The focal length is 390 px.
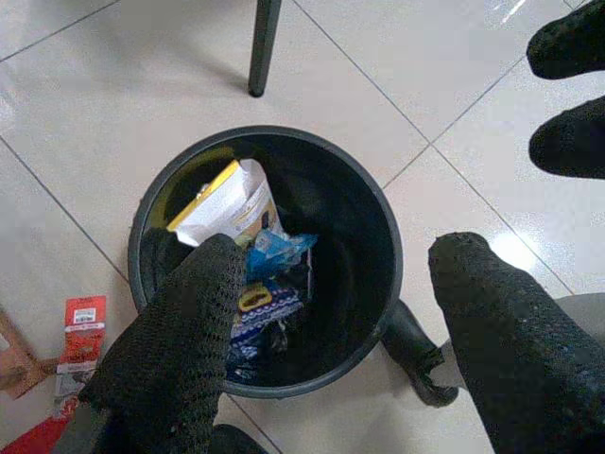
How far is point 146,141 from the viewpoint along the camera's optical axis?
613 mm

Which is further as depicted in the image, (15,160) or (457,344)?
(15,160)

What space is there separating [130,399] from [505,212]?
0.761 meters

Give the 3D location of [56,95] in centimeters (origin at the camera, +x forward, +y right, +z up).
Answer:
(60.1, -39.7, 21.2)

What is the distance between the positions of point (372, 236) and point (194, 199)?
198 millimetres

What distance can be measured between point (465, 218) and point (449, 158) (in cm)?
11.9

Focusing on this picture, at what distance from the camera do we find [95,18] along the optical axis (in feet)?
2.097

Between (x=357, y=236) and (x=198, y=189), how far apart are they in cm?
18.6

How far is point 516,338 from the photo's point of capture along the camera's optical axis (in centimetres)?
6.5

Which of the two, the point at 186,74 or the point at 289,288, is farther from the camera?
the point at 186,74

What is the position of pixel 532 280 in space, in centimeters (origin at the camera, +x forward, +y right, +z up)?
(7.4, 4.5, -1.0)

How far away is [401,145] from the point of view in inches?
27.58

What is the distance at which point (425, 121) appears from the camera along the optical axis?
722 millimetres

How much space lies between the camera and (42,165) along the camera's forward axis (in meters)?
0.576

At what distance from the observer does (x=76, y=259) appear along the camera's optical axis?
555 millimetres

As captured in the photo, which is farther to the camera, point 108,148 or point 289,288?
point 108,148

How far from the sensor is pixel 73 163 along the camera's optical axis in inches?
23.06

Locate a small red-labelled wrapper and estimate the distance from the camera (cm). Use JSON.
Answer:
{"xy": [83, 326], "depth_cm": 52.1}
